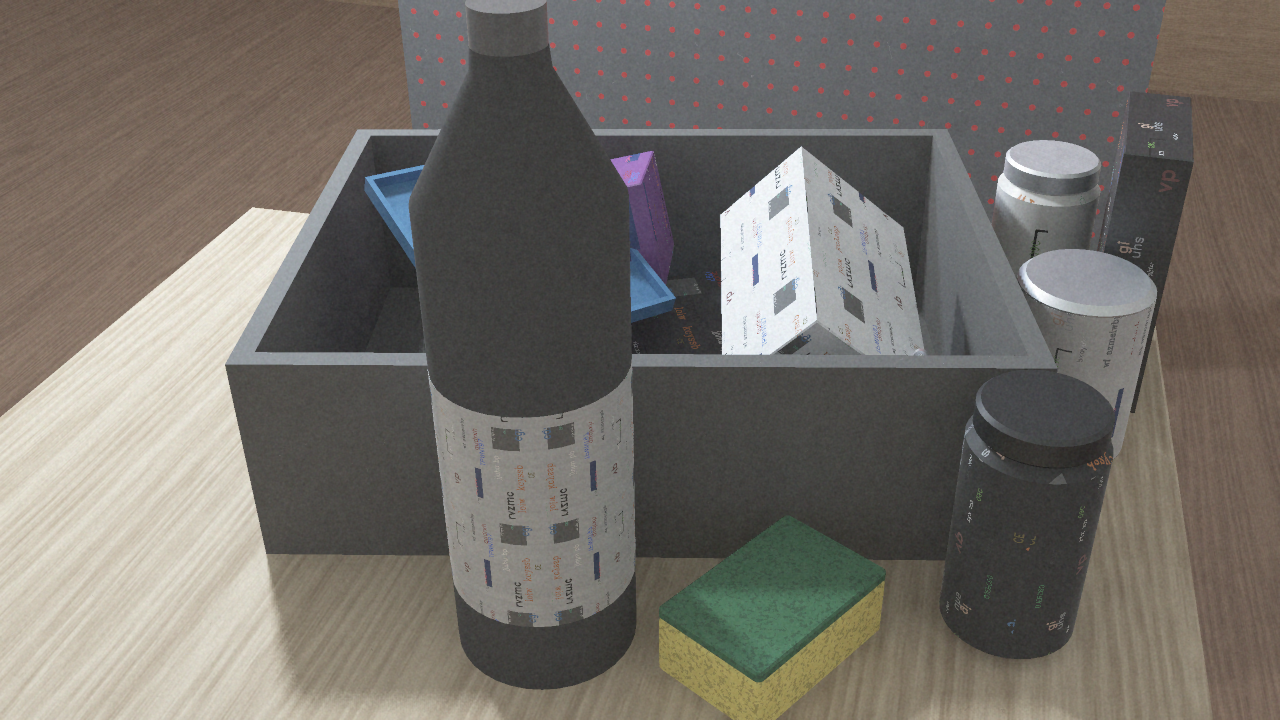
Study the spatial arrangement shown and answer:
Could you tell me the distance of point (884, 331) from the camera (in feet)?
2.219

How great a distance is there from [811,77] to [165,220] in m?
1.941

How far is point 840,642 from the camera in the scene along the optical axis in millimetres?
600

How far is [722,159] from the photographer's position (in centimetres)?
86.6

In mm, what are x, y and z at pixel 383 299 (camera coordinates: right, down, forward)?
(-181, -43, 904)

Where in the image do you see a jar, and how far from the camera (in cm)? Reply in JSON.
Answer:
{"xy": [1026, 512], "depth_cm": 55.9}

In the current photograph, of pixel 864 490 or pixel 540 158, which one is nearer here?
pixel 540 158

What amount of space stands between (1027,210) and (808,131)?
0.501 feet

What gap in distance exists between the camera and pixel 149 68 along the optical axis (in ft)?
11.763

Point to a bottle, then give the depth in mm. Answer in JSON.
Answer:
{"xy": [529, 361], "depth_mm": 503}

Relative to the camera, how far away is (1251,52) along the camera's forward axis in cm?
322.1

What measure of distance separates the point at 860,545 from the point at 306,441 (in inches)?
11.41

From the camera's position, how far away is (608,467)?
54.9 cm

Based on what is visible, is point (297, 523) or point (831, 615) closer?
point (831, 615)

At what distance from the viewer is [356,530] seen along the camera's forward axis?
2.209 feet

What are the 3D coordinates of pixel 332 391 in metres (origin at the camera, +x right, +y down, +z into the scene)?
(-0.151, 0.015, 0.627)

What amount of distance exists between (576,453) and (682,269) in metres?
0.397

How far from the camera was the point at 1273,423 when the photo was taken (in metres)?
2.069

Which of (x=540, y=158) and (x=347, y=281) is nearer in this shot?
(x=540, y=158)
